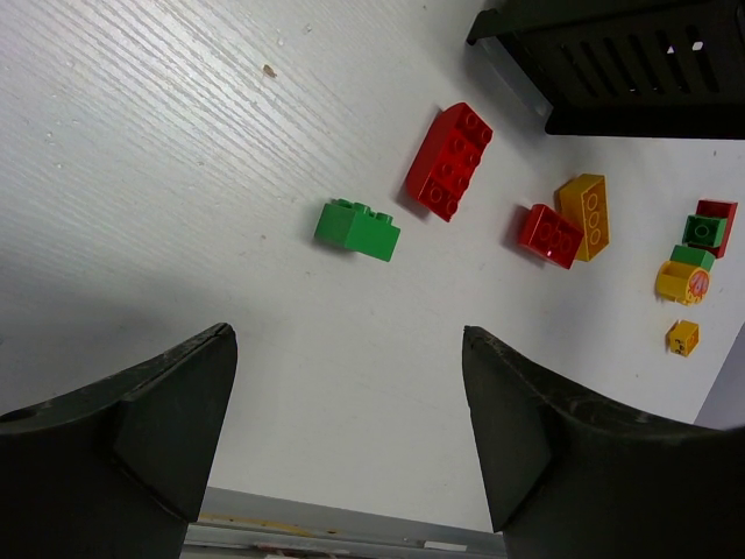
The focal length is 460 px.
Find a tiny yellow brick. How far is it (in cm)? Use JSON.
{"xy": [683, 335], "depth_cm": 56.1}
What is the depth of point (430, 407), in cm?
34.9
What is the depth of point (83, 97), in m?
0.178
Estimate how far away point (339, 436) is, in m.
0.305
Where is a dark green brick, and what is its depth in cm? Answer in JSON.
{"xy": [357, 228], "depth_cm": 23.0}
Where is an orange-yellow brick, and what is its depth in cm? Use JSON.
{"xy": [582, 214], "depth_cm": 35.4}
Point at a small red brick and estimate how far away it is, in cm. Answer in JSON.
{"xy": [550, 233], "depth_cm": 33.8}
